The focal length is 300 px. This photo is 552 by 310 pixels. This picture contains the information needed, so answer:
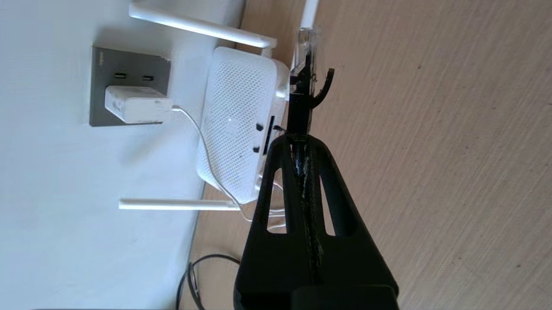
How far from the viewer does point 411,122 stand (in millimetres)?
299

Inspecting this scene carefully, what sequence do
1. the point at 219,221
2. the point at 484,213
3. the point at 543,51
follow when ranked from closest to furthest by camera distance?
the point at 543,51 < the point at 484,213 < the point at 219,221

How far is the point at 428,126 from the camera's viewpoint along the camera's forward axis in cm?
29.0

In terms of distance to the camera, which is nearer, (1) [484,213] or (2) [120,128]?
(1) [484,213]

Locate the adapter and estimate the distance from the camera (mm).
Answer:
(136, 105), 308 mm

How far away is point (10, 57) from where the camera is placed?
261 millimetres

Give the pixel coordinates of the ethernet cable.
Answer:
(310, 9)

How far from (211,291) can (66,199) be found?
13.27 inches

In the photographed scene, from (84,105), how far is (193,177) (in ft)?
0.680

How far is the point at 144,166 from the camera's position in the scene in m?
0.412

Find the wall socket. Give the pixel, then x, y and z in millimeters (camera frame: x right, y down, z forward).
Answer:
[117, 72], at (-172, -90, 320)

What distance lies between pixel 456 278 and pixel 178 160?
0.383 m

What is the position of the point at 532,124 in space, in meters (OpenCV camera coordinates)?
(0.212, -0.026, 0.243)

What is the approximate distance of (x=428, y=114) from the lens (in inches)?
11.37

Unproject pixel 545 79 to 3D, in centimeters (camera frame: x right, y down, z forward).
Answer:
(21.3, -6.0, 23.4)

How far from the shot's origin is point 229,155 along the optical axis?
415mm

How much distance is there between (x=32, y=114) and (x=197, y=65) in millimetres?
190

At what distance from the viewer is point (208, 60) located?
1.313 feet

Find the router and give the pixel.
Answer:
(237,122)

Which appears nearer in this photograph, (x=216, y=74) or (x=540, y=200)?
(x=540, y=200)

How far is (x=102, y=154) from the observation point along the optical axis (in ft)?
1.185
